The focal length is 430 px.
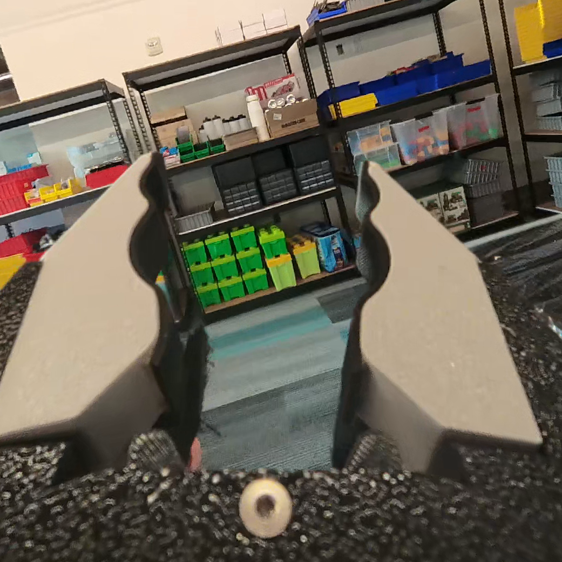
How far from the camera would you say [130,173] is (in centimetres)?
11.5

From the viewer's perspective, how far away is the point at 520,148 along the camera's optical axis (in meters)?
3.29

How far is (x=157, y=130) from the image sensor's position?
306.4 cm

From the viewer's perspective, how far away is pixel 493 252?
1001 mm

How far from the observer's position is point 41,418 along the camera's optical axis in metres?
0.07

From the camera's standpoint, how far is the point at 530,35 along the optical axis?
2777mm

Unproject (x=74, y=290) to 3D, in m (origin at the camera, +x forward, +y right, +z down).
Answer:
(0.083, -0.040, 0.001)

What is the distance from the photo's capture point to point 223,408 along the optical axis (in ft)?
7.29

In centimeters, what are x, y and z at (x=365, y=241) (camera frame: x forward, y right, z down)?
(10.7, 2.0, -1.1)

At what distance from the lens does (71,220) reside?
11.298ft

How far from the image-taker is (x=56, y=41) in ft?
9.89
